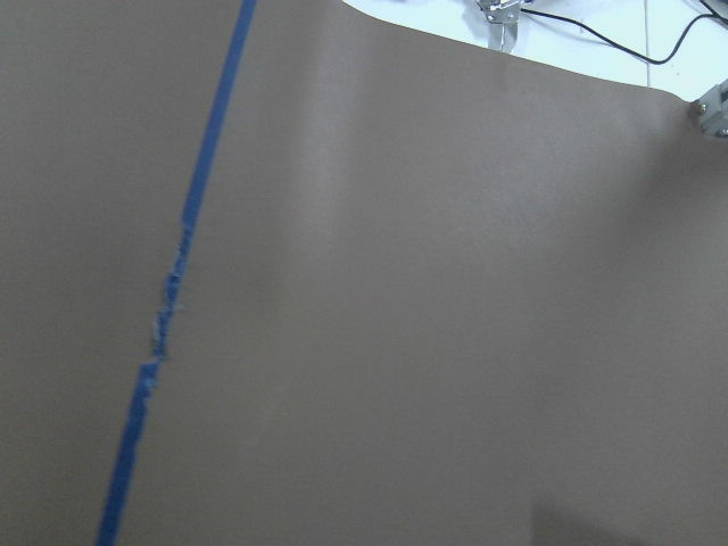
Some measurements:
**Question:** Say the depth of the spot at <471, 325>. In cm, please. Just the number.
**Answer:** 34.4

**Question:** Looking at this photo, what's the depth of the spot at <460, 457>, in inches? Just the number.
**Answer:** 12.5

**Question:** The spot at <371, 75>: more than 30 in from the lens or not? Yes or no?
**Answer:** No

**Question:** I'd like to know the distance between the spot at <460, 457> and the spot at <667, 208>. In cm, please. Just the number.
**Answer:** 24.9

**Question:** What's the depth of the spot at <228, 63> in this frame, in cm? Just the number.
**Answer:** 37.3

